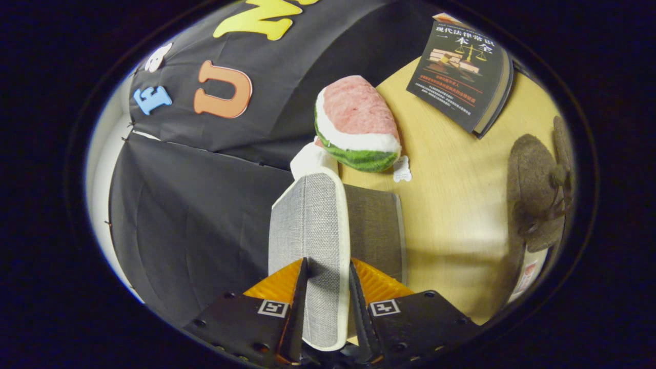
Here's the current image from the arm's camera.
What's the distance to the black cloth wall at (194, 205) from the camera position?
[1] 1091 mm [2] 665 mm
2

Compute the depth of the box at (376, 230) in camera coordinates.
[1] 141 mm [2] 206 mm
2

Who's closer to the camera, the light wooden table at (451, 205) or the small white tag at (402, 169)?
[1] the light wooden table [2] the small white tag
1

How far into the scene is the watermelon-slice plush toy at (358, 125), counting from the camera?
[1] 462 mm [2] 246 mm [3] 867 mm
2

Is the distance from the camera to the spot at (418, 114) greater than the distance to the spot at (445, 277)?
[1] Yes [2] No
1

